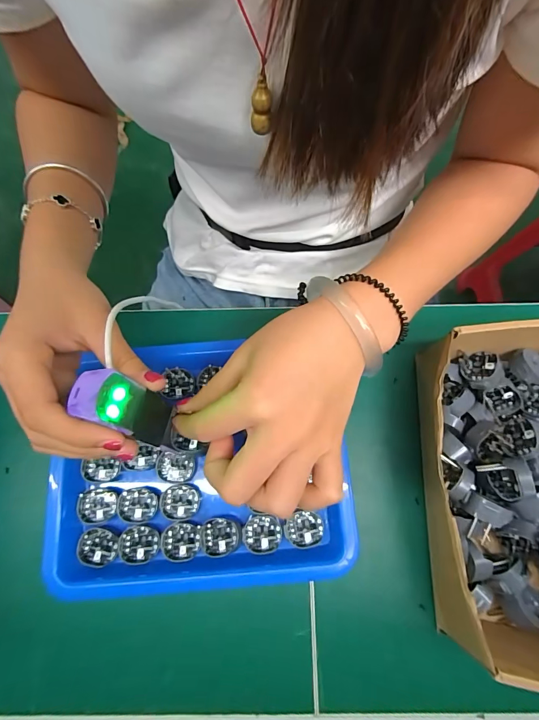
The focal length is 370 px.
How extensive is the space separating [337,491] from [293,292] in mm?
227

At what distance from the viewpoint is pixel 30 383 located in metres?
0.178

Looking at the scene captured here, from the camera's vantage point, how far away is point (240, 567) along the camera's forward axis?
26.5 centimetres

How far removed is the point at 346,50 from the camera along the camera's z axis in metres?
0.137

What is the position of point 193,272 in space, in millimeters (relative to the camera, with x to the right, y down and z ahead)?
(-84, -97, 407)

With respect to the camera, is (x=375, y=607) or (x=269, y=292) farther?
(x=269, y=292)

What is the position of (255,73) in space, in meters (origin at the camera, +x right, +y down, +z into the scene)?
(-0.007, -0.132, 0.169)

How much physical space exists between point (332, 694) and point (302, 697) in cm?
2.1

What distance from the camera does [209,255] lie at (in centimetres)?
37.8

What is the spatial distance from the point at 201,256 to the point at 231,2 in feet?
0.821

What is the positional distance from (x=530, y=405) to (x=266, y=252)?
25.1 centimetres

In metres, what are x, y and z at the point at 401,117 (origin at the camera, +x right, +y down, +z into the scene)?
(0.053, -0.097, 0.148)

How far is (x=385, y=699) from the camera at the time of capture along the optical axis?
25.5cm

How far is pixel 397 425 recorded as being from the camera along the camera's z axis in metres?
0.304

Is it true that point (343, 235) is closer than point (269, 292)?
Yes

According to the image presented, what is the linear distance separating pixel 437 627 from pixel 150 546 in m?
0.211

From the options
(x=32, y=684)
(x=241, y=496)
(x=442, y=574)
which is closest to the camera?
(x=241, y=496)

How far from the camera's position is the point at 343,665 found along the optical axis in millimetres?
258

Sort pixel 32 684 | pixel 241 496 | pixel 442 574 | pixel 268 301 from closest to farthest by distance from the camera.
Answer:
pixel 241 496 → pixel 442 574 → pixel 32 684 → pixel 268 301

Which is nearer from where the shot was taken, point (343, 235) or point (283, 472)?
point (283, 472)

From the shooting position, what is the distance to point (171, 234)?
0.421 m

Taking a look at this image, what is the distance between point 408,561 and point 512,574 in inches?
2.57

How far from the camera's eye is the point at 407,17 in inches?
4.86
